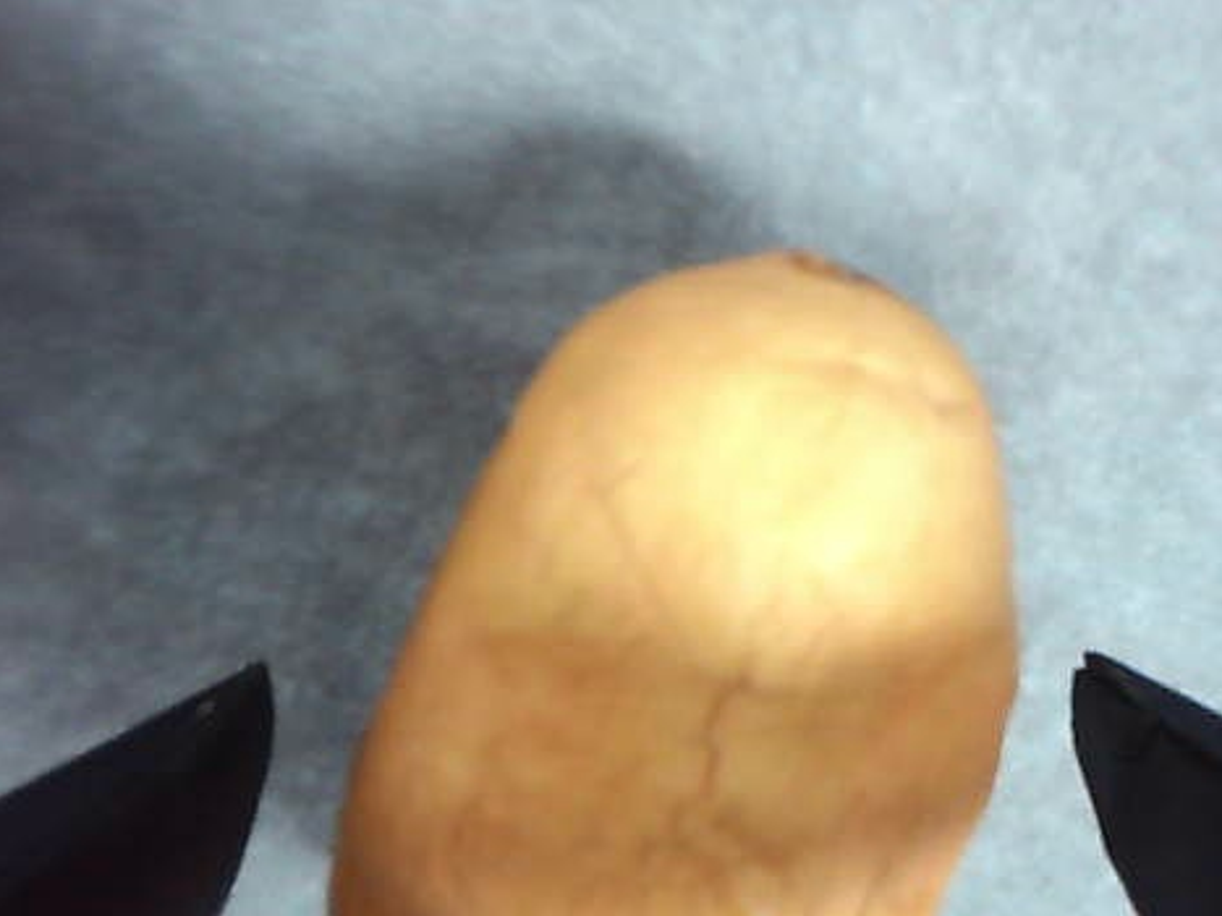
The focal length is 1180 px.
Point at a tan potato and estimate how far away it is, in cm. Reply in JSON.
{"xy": [671, 778], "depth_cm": 9.2}
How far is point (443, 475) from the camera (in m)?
0.139
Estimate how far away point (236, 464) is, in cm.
13.5
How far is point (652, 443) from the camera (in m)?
0.092
